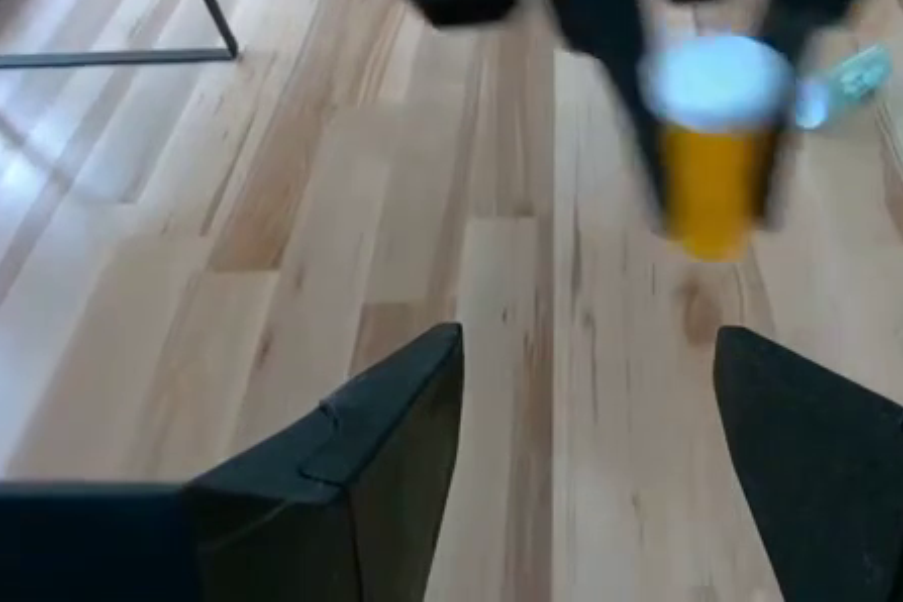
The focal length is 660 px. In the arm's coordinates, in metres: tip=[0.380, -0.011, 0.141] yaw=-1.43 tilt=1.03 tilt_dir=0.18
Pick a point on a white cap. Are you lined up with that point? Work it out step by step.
White cap: pixel (714, 79)
Where the gripper would land if lowered vertically: (599, 573)
Error right in the picture ≈ 0.027 m
Error up in the picture ≈ 0.061 m
Picture right, in the arm's axes = (cos(yaw), sin(yaw)) = (cos(-1.43), sin(-1.43)) = (0.140, -0.990)
Picture up, in the arm's axes = (-sin(yaw), cos(yaw)) = (0.990, 0.140)
Move = error right × picture right + error up × picture up = 0.027 × (0.140, -0.990) + 0.061 × (0.990, 0.140) = (0.064, -0.018) m
New position = tip + move = (0.380, -0.011) + (0.064, -0.018) = (0.444, -0.029) m
Distance to move = √(0.064² + (-0.018)²) = 0.066 m
Lined up (within 0.02 m)? 0.066 ≥ 0.02, so no
